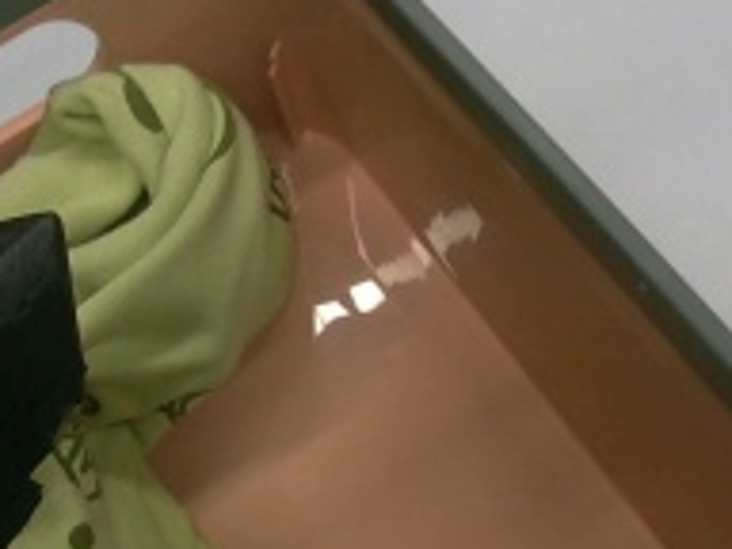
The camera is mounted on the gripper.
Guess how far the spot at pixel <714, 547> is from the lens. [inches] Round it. Approximately 7 inches.
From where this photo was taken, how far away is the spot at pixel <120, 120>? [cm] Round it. It's 19 centimeters away.
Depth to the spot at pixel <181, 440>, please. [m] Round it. 0.22 meters.
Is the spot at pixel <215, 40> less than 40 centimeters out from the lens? yes
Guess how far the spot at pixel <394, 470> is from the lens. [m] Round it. 0.21 meters or so.
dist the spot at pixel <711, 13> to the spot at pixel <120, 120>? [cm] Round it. roughly 19 centimeters
